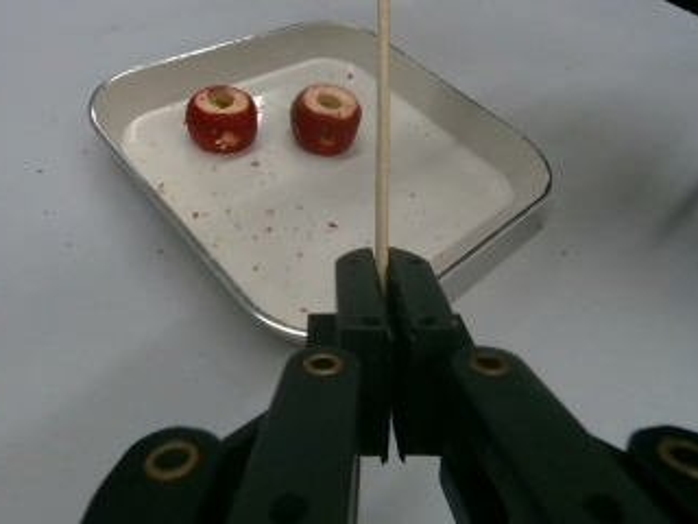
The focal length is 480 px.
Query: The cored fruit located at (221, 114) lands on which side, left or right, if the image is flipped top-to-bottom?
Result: left
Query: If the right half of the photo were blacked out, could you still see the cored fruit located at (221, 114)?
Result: yes
